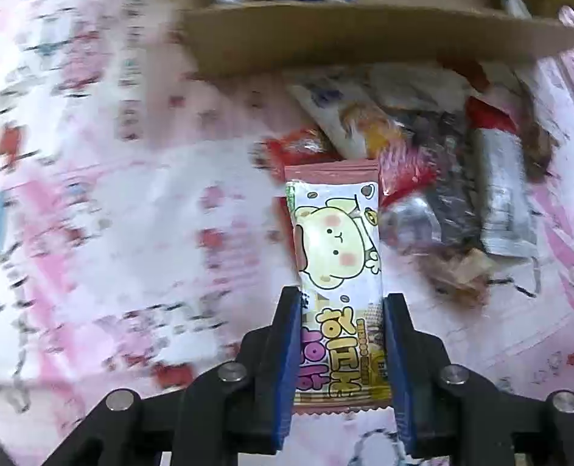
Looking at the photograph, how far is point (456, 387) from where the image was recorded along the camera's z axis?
71mm

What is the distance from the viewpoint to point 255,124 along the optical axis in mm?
216

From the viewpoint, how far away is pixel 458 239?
195 mm

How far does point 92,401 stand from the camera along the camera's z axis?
175 mm

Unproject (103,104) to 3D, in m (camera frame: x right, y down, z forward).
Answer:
(-0.119, -0.077, 0.207)

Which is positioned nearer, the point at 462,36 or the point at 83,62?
the point at 462,36

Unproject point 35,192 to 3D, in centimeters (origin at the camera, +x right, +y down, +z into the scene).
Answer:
(-15.8, -2.1, 19.3)

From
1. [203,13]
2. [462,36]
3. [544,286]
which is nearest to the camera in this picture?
[203,13]

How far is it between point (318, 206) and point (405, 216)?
91 millimetres

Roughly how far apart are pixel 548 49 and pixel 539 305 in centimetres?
18.7

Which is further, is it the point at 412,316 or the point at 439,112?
the point at 439,112

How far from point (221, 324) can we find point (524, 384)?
0.612ft

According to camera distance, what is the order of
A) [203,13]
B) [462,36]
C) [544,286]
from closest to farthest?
[203,13] → [462,36] → [544,286]

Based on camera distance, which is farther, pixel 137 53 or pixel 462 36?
pixel 137 53

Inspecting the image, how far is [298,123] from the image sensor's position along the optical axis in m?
0.219

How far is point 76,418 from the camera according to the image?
0.172 meters

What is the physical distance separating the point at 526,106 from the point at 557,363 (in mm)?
188

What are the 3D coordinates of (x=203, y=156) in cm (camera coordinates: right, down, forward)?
(-4.8, -4.3, 20.8)

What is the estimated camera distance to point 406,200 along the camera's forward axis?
20.1 centimetres

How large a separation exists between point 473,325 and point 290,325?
0.478 feet

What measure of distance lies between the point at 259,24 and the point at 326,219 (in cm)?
9.3

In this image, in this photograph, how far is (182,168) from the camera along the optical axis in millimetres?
205

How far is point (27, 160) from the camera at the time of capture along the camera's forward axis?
19.6 cm
